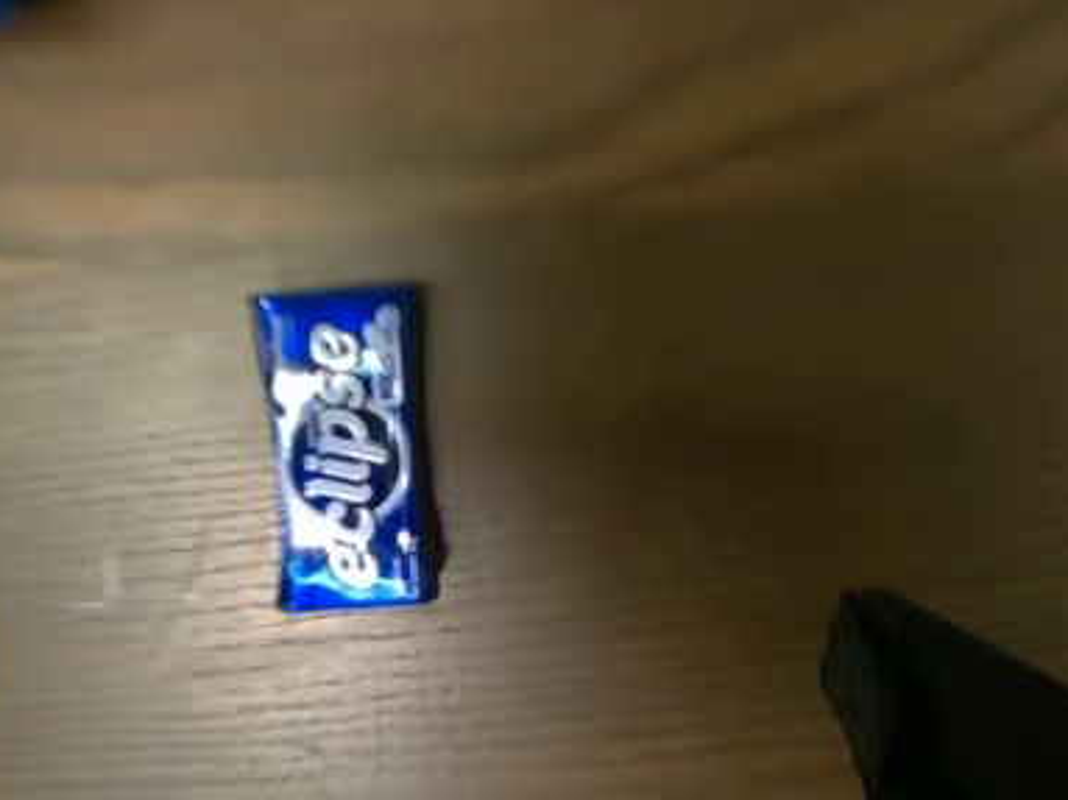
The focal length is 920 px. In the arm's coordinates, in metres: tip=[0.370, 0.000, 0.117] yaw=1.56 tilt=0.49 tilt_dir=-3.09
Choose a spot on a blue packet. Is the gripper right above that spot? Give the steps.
Blue packet: pixel (347, 452)
Where the gripper would land: (432, 422)
Offset right in the picture ≈ -0.020 m
Offset up in the picture ≈ -0.005 m
Picture right, in the arm's axes = (cos(yaw), sin(yaw)) = (cos(1.56), sin(1.56)) = (0.011, 1.000)
Picture up, in the arm's axes = (-sin(yaw), cos(yaw)) = (-1.000, 0.011)
Move = offset right × picture right + offset up × picture up = -0.020 × (0.011, 1.000) + (-0.005) × (-1.000, 0.011) = (0.005, -0.020) m
New position = tip + move = (0.370, 0.000) + (0.005, -0.020) = (0.375, -0.020) m
Distance to move = √(0.005² + (-0.020)²) = 0.021 m
Lined up (within 0.02 m)? 0.021 ≥ 0.02, so no
